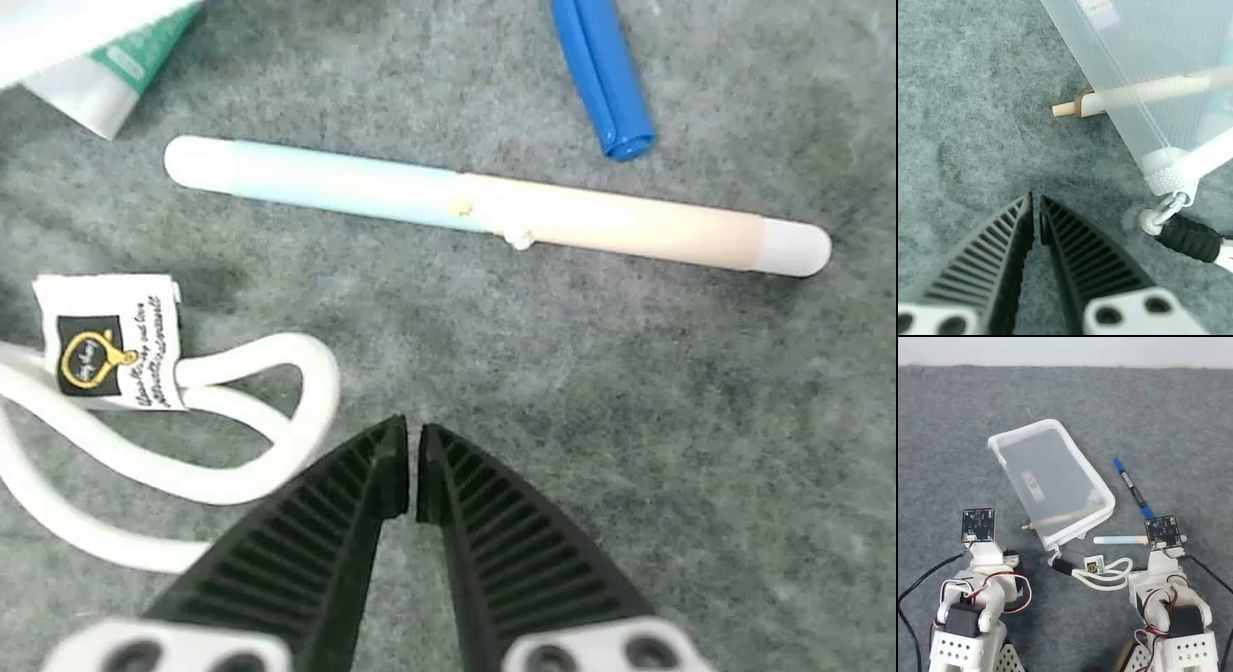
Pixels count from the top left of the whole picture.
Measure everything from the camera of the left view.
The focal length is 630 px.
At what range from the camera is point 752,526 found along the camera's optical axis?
5.54 inches

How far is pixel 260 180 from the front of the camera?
5.55 inches

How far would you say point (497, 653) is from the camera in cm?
7.9

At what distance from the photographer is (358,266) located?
147 millimetres

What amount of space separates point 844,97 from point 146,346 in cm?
16.7

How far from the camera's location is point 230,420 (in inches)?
5.73

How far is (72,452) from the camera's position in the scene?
0.145 meters

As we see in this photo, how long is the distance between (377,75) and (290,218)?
0.129 ft

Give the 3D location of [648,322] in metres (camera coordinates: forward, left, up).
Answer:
(0.144, -0.043, 0.003)

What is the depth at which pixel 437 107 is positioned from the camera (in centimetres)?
14.4

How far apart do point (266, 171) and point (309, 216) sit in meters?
0.013

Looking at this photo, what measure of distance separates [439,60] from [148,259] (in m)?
0.082

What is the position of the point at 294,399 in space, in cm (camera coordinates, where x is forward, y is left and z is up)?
(14.6, 3.8, -1.4)

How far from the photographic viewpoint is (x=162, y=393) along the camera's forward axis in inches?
5.59
